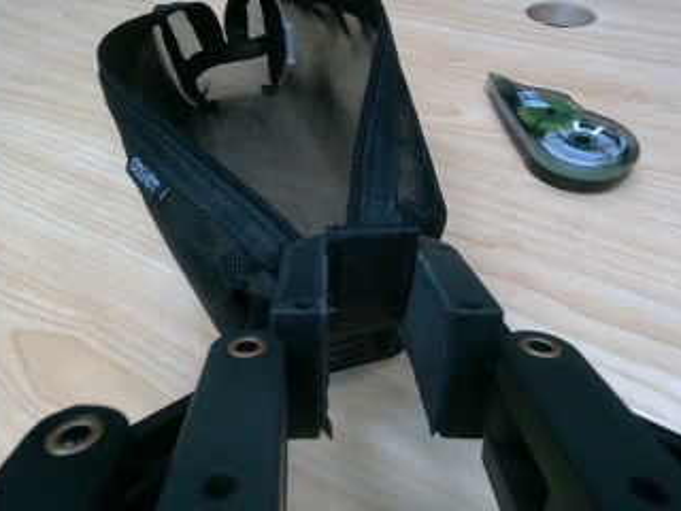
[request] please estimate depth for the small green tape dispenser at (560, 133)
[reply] Around 22.8 cm
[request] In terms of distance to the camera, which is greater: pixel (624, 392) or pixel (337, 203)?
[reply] Pixel (337, 203)
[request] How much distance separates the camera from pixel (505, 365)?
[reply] Around 7.2 cm
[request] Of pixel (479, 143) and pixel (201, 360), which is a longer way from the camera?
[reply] Pixel (479, 143)
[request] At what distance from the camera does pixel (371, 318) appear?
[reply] Around 10.2 cm
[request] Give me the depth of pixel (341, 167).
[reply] Around 22.8 cm
